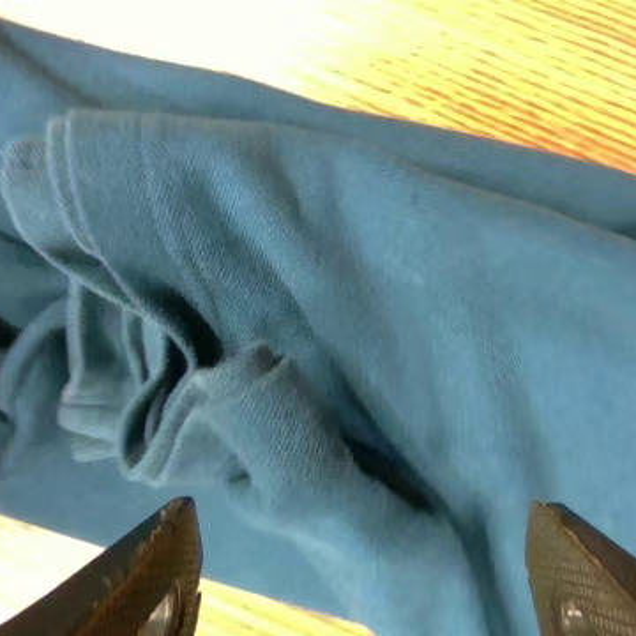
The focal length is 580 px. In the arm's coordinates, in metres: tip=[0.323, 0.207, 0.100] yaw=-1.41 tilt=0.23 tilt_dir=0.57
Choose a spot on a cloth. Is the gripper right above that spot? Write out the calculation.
Cloth: at (371, 327)
Where the gripper would land: (401, 378)
Error right in the image ≈ -0.009 m
Error up in the image ≈ 0.016 m
Image right, in the arm's axes = (cos(yaw), sin(yaw)) = (cos(-1.41), sin(-1.41)) = (0.160, -0.987)
Image up, in the arm's axes = (-sin(yaw), cos(yaw)) = (0.987, 0.160)
Move = error right × image right + error up × image up = -0.009 × (0.160, -0.987) + 0.016 × (0.987, 0.160) = (0.014, 0.011) m
New position = tip + move = (0.323, 0.207) + (0.014, 0.011) = (0.337, 0.218) m
Distance to move = √(0.014² + 0.011²) = 0.018 m
Lined up (within 0.02 m)? 0.018 < 0.02, so yes
